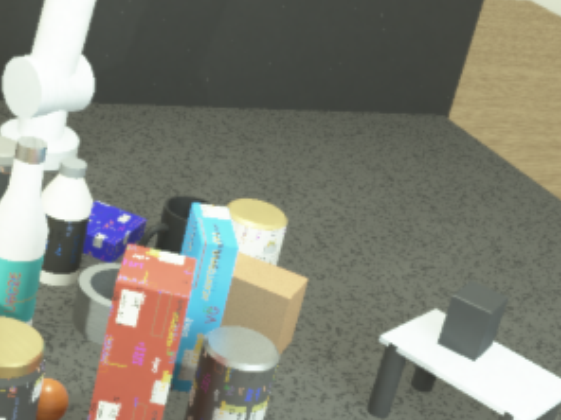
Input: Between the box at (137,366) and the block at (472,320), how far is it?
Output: ~0.38m.
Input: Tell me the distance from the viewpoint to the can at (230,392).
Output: ~1.15m.
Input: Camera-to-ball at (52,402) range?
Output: ~1.14m.
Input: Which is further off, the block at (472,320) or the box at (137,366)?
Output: The block.
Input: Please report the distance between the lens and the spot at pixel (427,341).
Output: ~1.30m.
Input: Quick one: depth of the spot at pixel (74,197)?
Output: ~1.36m.
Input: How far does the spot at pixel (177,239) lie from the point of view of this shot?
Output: ~1.40m.
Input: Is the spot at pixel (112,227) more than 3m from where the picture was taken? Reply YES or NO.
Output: NO.
